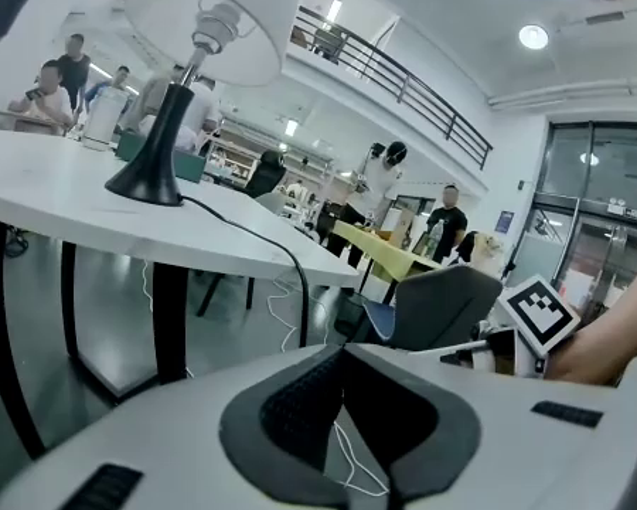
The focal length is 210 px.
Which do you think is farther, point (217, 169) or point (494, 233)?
point (494, 233)

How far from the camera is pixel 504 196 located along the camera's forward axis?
323.3 centimetres

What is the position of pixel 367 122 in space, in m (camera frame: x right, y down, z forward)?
(0.754, -2.128, 3.011)

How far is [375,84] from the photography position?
2.907 meters

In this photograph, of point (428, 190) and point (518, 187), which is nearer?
point (518, 187)

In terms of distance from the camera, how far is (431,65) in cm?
288.8

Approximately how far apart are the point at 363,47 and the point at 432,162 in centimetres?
238.3

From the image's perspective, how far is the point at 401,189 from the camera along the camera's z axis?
6.123 meters

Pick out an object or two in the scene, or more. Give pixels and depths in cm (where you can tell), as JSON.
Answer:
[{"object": "lamp", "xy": [210, 6]}, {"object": "yellow table", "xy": [382, 248], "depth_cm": 129.3}, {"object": "white table", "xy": [16, 172]}]

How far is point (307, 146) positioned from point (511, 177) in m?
4.008

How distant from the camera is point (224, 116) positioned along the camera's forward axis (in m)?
2.665

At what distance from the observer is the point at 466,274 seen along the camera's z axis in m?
0.620

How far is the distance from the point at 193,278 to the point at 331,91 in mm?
2956

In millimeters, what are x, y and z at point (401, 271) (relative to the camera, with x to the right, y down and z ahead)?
(452, 93, 1117)

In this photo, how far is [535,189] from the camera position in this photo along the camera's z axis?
2.782m

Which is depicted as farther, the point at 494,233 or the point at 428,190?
the point at 428,190

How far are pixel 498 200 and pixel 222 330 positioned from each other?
16.087 ft

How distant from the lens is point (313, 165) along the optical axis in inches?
134.71
